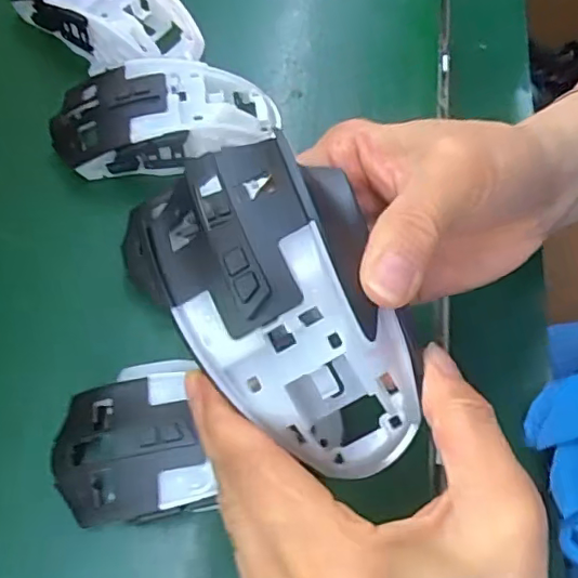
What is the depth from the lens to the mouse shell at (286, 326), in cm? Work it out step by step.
Edges: (226, 148), (341, 480)
Physical size across the view ≈ 11.6 cm
Size in pixels = √((341 − 226)² + (480 − 148)²) = 351 px
Focal length ≈ 600 px
Depth = focal length × physical size ÷ size in pixels = 600 × 11.6 ÷ 351 = 19.8 cm
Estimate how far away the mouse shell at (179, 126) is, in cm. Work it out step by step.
Edges: (61, 158), (253, 84)
Physical size across the view ≈ 10.7 cm
Size in pixels = √((253 − 61)² + (158 − 84)²) = 206 px
Depth = focal length × physical size ÷ size in pixels = 600 × 10.7 ÷ 206 = 31.2 cm
